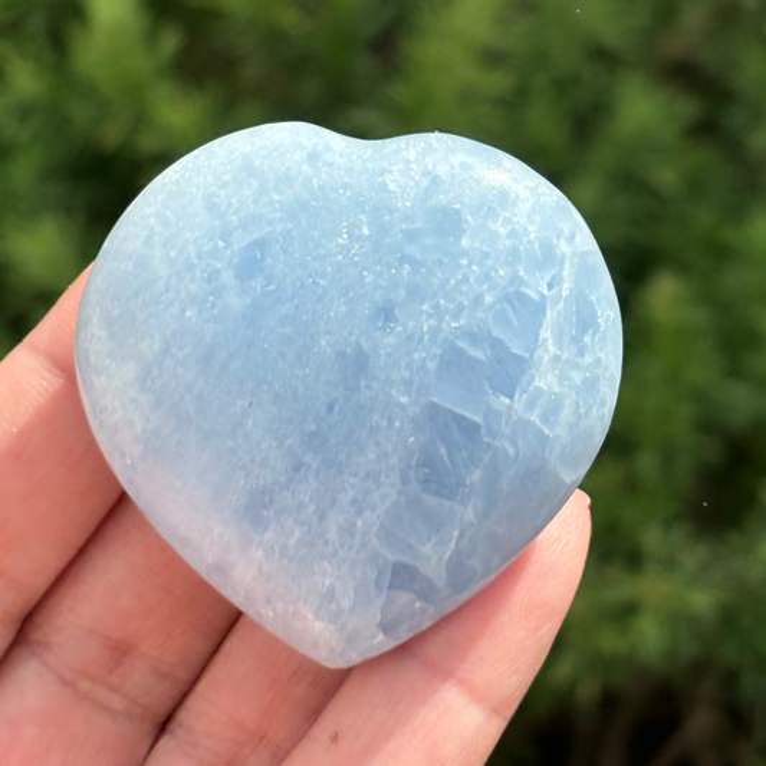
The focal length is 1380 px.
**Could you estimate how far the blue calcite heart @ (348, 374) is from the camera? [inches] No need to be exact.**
6

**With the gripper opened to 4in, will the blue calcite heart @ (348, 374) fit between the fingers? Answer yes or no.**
Yes.

